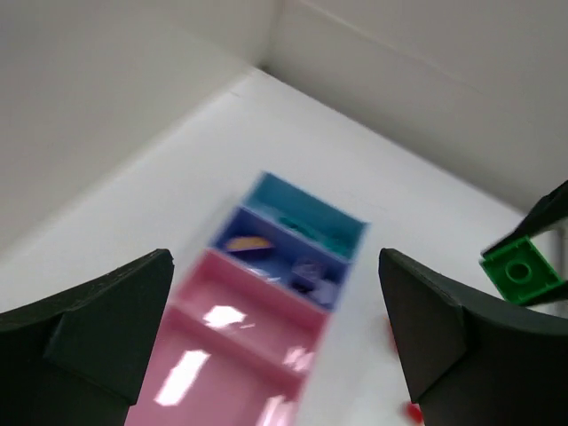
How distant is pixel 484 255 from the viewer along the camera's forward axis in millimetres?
220

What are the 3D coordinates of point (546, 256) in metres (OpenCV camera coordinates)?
(0.483, 0.071, 0.640)

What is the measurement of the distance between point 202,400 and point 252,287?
5.17 inches

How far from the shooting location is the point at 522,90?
58.4 cm

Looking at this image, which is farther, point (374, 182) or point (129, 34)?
point (374, 182)

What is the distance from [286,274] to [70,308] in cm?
39.6

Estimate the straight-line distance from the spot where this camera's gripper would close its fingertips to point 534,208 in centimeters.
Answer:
19.2

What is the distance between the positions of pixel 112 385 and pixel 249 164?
0.499 m

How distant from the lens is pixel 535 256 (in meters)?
0.206

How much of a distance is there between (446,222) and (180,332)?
48.6cm

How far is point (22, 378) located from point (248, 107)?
63.8cm

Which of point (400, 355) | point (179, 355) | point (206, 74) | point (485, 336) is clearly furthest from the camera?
point (206, 74)

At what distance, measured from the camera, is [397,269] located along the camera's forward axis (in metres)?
0.125

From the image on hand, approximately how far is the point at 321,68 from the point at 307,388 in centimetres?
61.3

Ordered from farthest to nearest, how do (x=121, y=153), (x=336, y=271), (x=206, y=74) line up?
(x=206, y=74) → (x=121, y=153) → (x=336, y=271)

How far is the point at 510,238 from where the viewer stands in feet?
0.711

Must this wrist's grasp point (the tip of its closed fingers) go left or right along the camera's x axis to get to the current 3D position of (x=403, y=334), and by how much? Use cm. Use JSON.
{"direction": "right", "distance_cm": 4.6}

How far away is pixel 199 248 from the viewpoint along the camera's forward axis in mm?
472

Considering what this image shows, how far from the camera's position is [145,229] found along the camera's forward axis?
1.530ft

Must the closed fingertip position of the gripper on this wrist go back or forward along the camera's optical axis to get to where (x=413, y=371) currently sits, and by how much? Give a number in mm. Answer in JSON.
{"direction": "back", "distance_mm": 39}

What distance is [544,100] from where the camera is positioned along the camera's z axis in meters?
0.580

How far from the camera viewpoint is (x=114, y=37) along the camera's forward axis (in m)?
0.397

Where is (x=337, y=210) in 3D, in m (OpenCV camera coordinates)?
(0.070, -0.010, 0.476)

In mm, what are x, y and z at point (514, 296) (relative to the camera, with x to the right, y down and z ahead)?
(138, 48, 208)

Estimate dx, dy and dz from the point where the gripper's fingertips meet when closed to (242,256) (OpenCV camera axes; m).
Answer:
(-0.052, 0.034, 0.313)

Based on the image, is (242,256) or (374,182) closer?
(242,256)
